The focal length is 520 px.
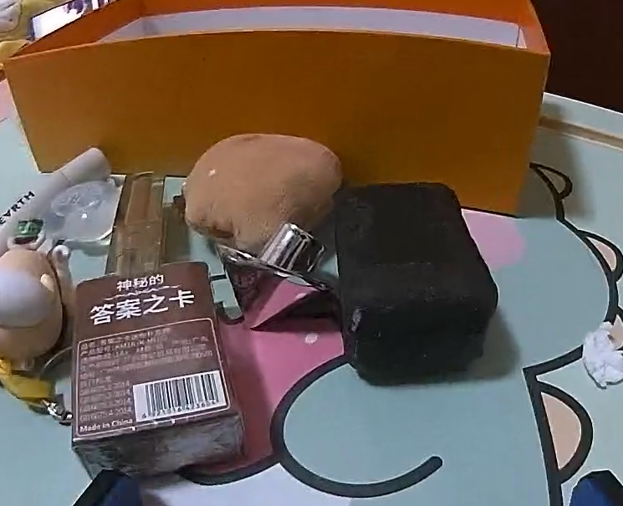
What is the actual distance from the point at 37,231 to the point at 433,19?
224 mm

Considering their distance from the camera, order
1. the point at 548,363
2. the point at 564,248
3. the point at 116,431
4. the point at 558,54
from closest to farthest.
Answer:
the point at 116,431 < the point at 548,363 < the point at 564,248 < the point at 558,54

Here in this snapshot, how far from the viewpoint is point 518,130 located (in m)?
0.17

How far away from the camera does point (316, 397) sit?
0.13m

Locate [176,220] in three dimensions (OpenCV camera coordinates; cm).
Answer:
(-5.0, -1.3, 18.9)

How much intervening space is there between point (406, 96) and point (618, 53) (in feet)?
2.19

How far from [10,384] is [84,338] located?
0.03 metres

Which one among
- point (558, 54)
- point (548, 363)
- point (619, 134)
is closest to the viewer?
point (548, 363)

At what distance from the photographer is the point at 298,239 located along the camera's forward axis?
0.15m

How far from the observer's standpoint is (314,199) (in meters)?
0.17

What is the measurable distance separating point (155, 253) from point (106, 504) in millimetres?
91

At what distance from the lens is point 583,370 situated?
0.13 m

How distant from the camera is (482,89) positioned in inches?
6.41

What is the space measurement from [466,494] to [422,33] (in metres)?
0.24

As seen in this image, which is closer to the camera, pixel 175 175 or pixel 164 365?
pixel 164 365

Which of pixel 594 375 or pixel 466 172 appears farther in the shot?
pixel 466 172

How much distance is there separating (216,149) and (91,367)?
0.09 meters

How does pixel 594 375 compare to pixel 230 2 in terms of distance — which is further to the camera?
pixel 230 2

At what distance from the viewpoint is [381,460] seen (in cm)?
11.6

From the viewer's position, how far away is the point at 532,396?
127mm

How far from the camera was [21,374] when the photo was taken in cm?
13.0

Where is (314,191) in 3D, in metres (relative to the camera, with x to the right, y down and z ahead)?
(0.001, -0.020, 0.168)

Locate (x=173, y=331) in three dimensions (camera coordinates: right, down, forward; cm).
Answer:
(-3.4, 1.8, 12.2)
